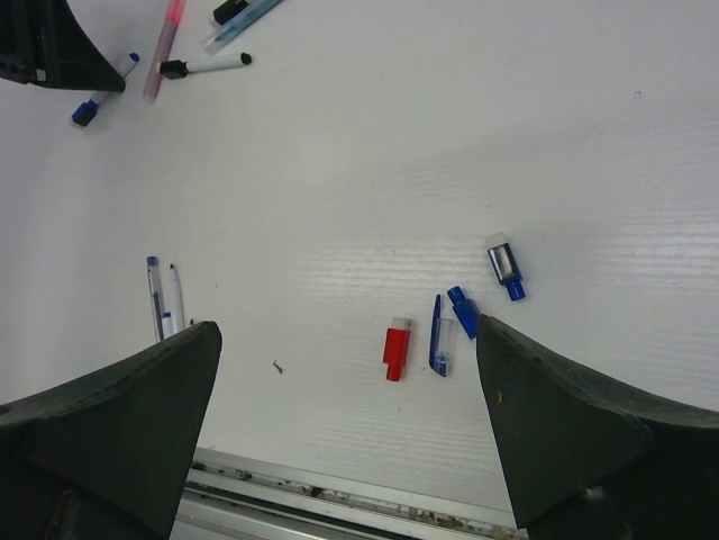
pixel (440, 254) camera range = 0.288 m.
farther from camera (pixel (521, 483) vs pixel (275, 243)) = Pixel (275, 243).
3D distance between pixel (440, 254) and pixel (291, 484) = 0.207 m.
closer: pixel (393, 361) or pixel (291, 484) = Pixel (393, 361).
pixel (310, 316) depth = 0.328 m.
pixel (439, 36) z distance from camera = 0.306 m.
